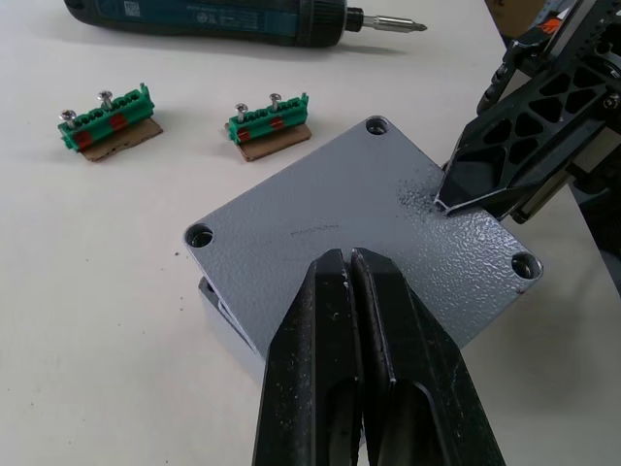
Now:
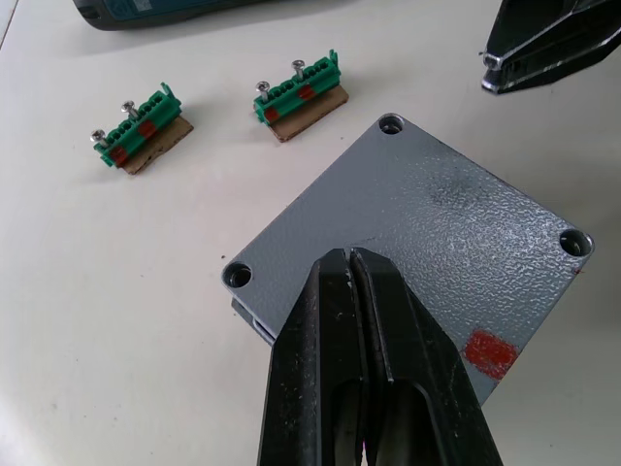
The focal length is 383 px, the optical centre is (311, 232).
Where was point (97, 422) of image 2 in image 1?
[4, 406]
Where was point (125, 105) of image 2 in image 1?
[102, 94]
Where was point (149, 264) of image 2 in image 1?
[96, 249]
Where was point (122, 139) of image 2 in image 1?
[91, 125]
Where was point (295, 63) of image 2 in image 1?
[273, 95]
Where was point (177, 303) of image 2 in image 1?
[120, 291]
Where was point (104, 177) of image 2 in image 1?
[60, 158]
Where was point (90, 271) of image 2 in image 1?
[27, 247]
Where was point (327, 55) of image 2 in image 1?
[299, 97]
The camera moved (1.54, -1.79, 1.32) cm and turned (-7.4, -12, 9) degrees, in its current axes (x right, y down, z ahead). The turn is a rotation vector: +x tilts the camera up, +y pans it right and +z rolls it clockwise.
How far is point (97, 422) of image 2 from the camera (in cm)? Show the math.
Same point in image 1: (4, 406)
Lens distortion: small
Corrected for the turn = (4, 406) rotated by (7.4, 12, -9) degrees = (150, 365)
Shift in y = 365 - 422 = -57 px
Pixels from centre = 365 - 232 = 133 px
Depth = (focal length * move down - pixels from centre * move ahead) / shift = (383 * (-1.79) - 133 * 1.32) / (-57) = (-685.57 - 175.56) / (-57) = -861.13 / (-57) = 15.1 cm
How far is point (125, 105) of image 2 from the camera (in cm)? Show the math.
Same point in image 1: (102, 94)
Lens distortion: small
Corrected for the turn = (102, 94) rotated by (7.4, 12, -9) degrees = (168, 79)
Shift in x = 168 - 125 = 43 px
Pixels from centre = 168 - 311 = -143 px
Depth = (focal length * move right - pixels from centre * move ahead) / shift = (383 * 1.54 - (-143) * 1.32) / 43 = (589.82 - (-188.76)) / 43 = 778.58 / 43 = 18.1 cm
